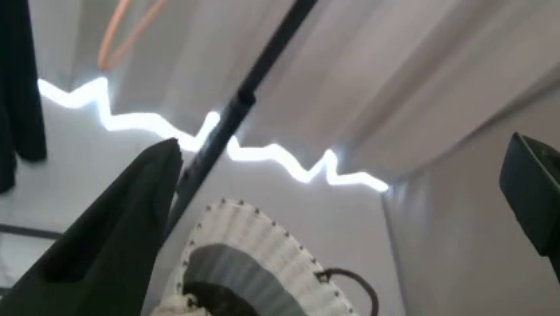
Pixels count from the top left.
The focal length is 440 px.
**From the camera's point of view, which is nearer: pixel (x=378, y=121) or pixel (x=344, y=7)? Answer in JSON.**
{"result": "pixel (x=344, y=7)"}

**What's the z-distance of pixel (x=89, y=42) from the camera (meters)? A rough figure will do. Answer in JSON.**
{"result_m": 1.2}

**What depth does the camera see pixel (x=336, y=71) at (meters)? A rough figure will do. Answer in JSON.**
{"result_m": 1.2}

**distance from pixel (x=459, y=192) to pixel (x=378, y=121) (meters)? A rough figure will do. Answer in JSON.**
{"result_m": 0.4}

